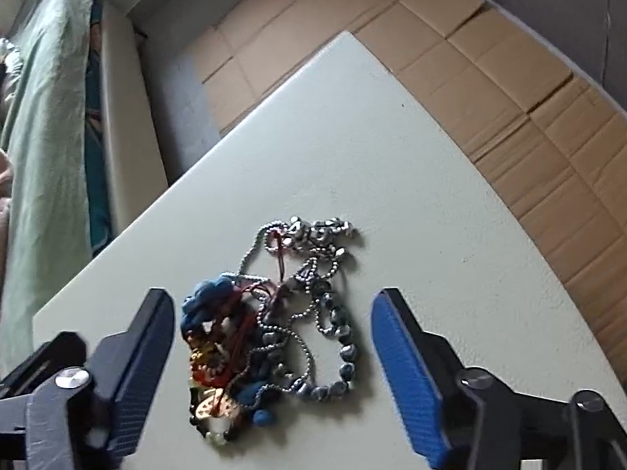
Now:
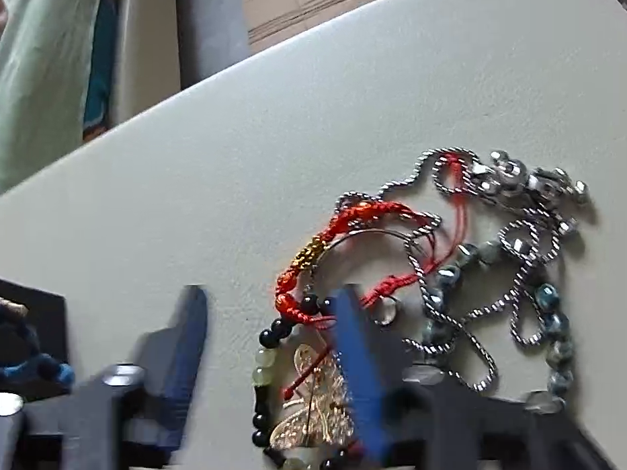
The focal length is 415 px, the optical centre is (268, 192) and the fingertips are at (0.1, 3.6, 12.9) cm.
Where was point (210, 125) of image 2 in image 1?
[167, 231]
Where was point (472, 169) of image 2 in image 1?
[281, 233]
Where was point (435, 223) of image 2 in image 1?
[265, 275]
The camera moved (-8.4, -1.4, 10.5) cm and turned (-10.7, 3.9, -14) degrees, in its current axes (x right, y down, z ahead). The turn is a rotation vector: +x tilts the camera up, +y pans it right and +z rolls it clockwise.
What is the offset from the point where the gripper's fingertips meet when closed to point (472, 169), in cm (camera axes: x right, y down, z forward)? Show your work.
Same point in image 1: (281, 233)
Lens distortion: too large to triangulate
Depth: about 14.0 cm
Right of the camera: about 7.6 cm
Down from the camera: about -0.8 cm
From the fingertips = (right, down, depth) - fingertips = (7.6, -0.8, 14.0) - (0.1, 3.6, 12.9) = (7.5, -4.4, 1.1) cm
Between the fingers? no
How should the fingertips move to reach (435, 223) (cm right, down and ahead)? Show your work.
Same point in image 1: (265, 275)
Lens distortion: small
Without the rotation = (265, 275) rotated by (10.7, -3.9, 14) degrees = (227, 191)
Shift in x = 227 - 435 = -208 px
Pixels from centre = 227 - 268 = -41 px
Depth = (focal length * move right - pixels from centre * move ahead) / shift = (415 * (-8.4) - (-41) * 10.5) / (-208) = (-3486 - (-430.5)) / (-208) = -3055.5 / (-208) = 14.7 cm
Right of the camera: about 6.3 cm
Down from the camera: about 1.2 cm
From the fingertips = (right, down, depth) - fingertips = (6.3, 1.2, 14.7) - (0.1, 3.6, 12.9) = (6.2, -2.4, 1.8) cm
Between the fingers? no
